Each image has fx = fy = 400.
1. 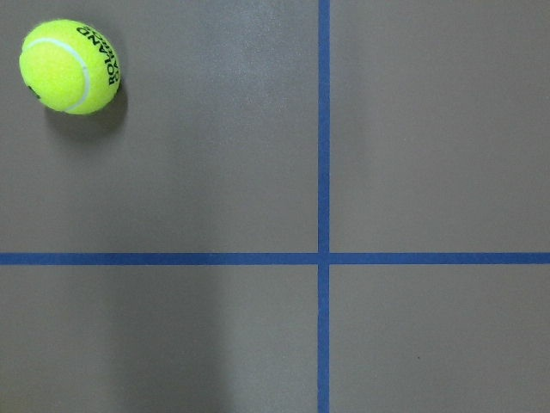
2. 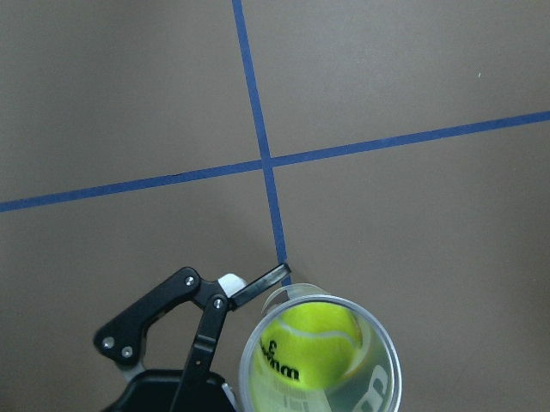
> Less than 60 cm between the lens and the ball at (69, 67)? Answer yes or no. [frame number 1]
Yes.
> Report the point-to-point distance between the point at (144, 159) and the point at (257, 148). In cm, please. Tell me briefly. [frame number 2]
approx 11.8 cm
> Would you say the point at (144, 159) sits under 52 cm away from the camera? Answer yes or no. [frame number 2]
Yes.
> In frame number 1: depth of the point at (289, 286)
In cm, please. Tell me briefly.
Close to 33.7 cm.
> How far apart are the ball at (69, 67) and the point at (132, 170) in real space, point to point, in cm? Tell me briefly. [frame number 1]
9.2 cm
